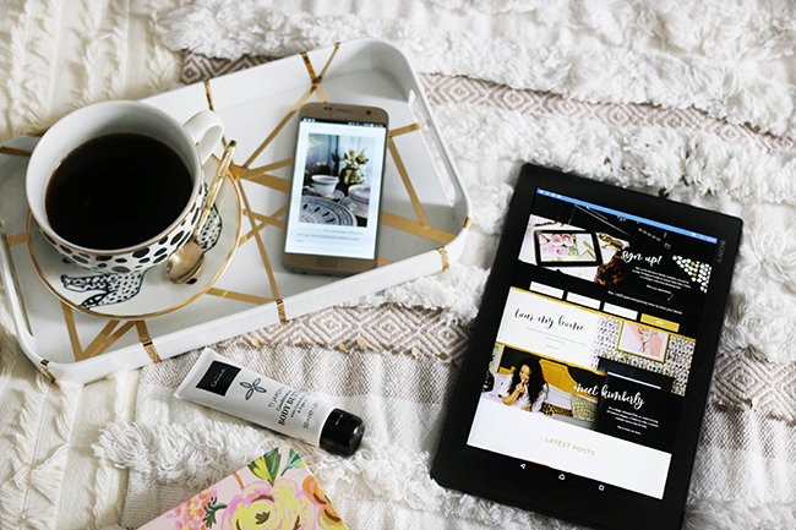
- the white cosmetic tube overall length: 13.6 centimeters
- approx. length of the gold teaspoon: 11.3 centimeters
- width (the leopard print teacup): 12.0 centimeters
- the gold teaspoon camera range: 66.6 centimeters
